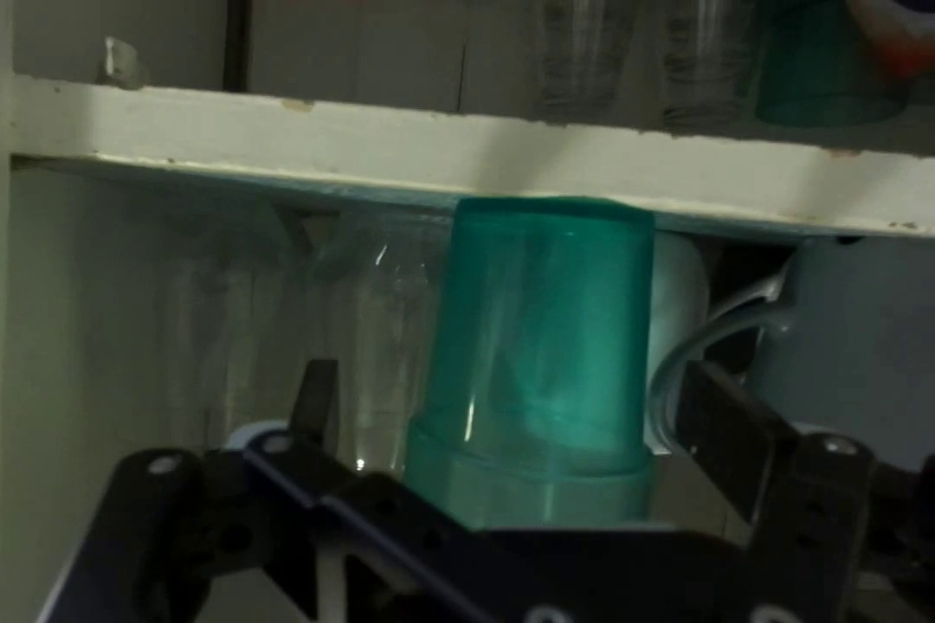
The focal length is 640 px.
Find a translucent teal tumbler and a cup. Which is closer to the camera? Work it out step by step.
Translucent teal tumbler: at (529, 457), depth ≈ 19.1 cm
Cup: at (841, 373), depth ≈ 21.7 cm
Compare the depths: 19.1 < 21.7
Closer: translucent teal tumbler
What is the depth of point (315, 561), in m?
0.100
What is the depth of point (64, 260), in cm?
23.0
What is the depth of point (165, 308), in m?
0.284
